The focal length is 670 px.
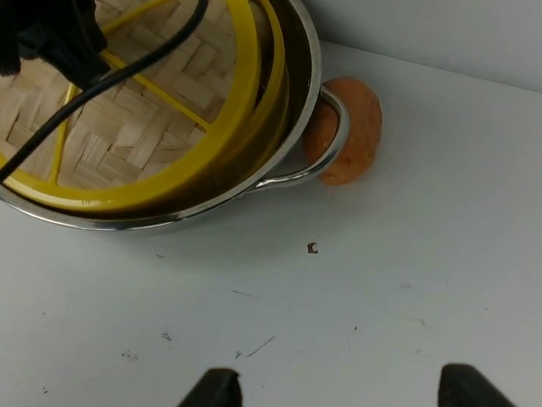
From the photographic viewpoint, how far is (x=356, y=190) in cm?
54.4

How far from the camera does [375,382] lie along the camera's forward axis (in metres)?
0.47

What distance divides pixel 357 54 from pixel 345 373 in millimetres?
290

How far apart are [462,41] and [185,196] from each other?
27.0 centimetres

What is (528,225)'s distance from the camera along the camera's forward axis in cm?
51.8

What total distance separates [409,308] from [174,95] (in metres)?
0.23

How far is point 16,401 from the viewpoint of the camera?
1.583 feet

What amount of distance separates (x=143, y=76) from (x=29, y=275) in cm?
17.8

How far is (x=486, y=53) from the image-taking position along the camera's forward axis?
56.7 centimetres

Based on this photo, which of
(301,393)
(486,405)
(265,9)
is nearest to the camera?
(486,405)

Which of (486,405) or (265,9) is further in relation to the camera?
(265,9)

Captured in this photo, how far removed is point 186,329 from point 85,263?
0.10 m

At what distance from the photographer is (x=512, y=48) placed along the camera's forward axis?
1.817 feet

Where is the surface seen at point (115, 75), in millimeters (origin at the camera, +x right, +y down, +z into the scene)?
(-99, -81, 448)

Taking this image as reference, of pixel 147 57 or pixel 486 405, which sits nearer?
pixel 486 405

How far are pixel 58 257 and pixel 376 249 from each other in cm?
24.6

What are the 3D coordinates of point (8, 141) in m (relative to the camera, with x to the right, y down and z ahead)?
(-0.179, -0.042, 0.483)

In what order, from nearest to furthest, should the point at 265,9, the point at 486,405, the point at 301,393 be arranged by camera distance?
the point at 486,405 < the point at 301,393 < the point at 265,9

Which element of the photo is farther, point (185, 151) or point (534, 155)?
point (534, 155)

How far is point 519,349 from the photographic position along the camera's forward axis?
471 mm

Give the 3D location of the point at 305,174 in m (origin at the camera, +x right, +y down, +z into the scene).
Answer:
(0.024, -0.020, 0.466)

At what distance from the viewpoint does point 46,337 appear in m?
0.50

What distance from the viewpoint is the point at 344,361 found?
477 millimetres
